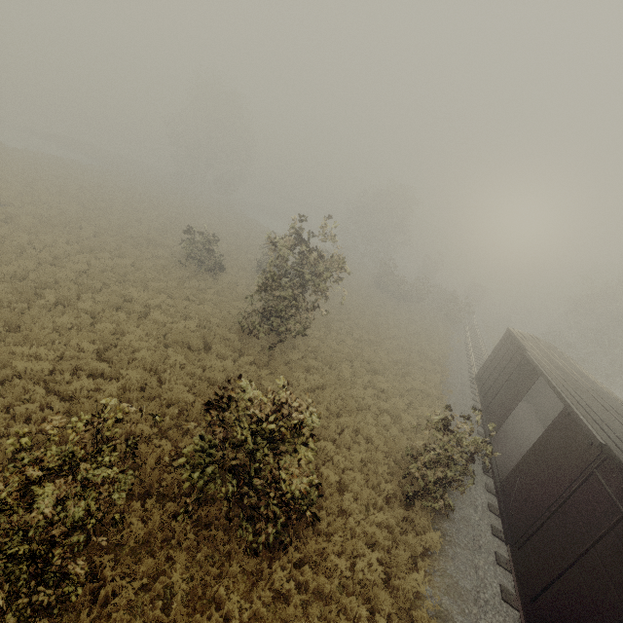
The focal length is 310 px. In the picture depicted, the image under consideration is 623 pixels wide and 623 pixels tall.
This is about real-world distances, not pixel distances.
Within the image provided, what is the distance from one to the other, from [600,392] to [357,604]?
10169mm

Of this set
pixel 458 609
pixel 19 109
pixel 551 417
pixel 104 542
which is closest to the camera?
pixel 104 542

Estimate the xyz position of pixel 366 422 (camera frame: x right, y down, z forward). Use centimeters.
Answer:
(237, 481, 1344)

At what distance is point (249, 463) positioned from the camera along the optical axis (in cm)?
591

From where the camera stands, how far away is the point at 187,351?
1212 centimetres

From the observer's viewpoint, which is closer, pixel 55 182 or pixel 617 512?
pixel 617 512

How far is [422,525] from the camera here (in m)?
9.45

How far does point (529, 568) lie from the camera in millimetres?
7141

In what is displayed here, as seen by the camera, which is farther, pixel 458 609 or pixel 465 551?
pixel 465 551

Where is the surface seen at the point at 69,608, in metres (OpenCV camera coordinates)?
(-4.15, 5.10, 5.34)

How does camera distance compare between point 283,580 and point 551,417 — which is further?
point 551,417

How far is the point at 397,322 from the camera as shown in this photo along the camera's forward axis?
1160 inches

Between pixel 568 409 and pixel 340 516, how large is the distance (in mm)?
7085

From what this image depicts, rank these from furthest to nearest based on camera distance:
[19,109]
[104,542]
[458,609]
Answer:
[19,109], [458,609], [104,542]

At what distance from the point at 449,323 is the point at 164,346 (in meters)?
35.0

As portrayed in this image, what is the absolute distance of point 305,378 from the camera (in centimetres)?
1477

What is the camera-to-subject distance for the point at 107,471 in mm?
4414

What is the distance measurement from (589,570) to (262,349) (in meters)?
13.0

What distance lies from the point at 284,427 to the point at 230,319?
1048cm
